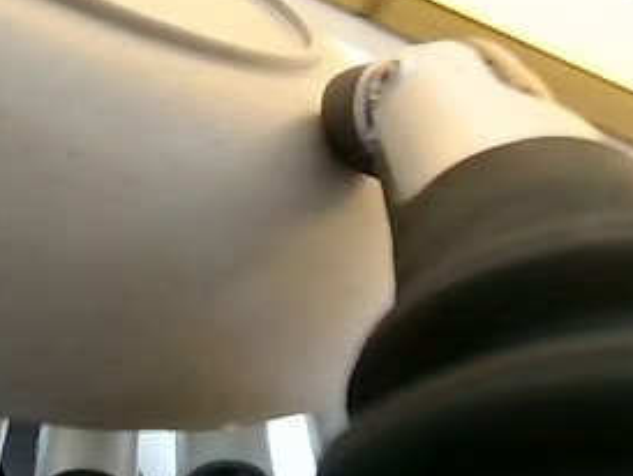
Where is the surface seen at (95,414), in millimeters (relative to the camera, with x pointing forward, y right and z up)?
(85, -27, -22)

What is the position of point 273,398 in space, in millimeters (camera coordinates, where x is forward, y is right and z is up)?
(99, -6, -22)

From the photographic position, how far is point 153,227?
3.35 inches

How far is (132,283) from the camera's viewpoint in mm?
84

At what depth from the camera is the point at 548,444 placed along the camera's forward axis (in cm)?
5.3

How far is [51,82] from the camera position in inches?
3.13

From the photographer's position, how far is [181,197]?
88 mm

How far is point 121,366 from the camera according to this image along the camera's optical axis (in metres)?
0.086

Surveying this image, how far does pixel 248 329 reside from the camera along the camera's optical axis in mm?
95

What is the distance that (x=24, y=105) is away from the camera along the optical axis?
7.7 centimetres

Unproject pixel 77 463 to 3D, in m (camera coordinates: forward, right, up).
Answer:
(0.098, -0.034, -0.032)

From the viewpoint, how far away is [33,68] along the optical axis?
78 mm
